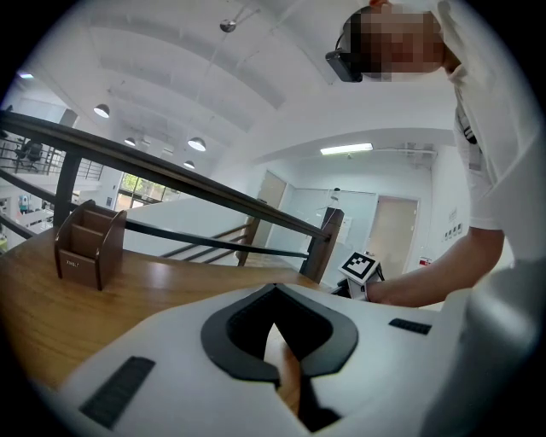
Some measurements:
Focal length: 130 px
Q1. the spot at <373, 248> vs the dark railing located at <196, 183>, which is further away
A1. The spot at <373, 248> is the more distant one.

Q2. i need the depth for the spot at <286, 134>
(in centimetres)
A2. It's 203 cm away.

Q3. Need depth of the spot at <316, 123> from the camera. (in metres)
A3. Close to 1.55 m.

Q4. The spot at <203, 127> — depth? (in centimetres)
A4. Close to 373 cm.

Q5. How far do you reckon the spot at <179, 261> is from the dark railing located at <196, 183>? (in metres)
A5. 0.26 m or so.

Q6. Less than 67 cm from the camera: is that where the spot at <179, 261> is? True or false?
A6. true

